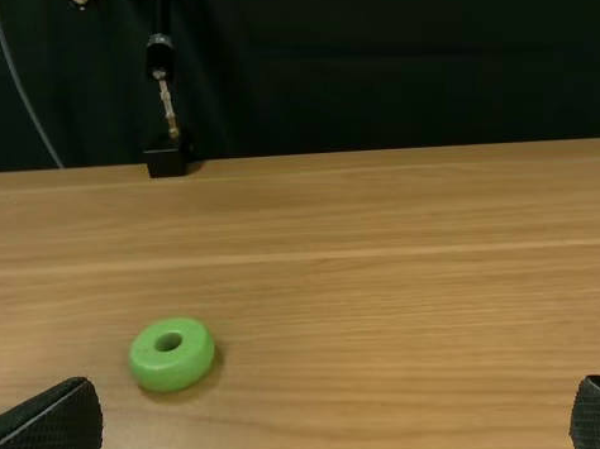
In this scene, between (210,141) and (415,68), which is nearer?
(415,68)

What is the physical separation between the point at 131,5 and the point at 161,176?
0.784 feet

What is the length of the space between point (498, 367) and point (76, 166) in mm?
706

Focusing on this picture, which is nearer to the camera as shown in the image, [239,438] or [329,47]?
[239,438]

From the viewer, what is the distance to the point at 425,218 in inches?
18.12

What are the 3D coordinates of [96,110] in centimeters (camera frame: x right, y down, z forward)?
(-29.8, -16.8, 74.0)

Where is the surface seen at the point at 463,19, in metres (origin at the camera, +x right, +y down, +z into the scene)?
(0.216, -0.271, 0.633)

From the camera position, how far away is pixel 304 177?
1.854 feet

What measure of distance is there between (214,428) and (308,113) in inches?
20.70

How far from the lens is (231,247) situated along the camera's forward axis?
0.449 metres

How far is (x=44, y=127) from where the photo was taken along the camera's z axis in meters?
0.761

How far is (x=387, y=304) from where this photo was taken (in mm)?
358

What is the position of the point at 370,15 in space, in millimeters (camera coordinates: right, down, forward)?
(93, -278, 647)

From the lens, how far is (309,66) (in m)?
0.689

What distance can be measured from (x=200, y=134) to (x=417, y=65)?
1.101 ft

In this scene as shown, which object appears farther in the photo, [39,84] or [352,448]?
[39,84]

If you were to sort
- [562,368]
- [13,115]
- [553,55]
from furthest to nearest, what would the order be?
[13,115] → [553,55] → [562,368]

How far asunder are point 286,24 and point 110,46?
9.62 inches

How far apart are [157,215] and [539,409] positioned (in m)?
0.397

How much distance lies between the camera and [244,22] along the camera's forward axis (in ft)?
2.208

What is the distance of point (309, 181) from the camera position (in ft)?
1.816

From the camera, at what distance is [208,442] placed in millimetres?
274

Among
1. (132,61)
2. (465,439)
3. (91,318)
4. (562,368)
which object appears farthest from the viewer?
(132,61)
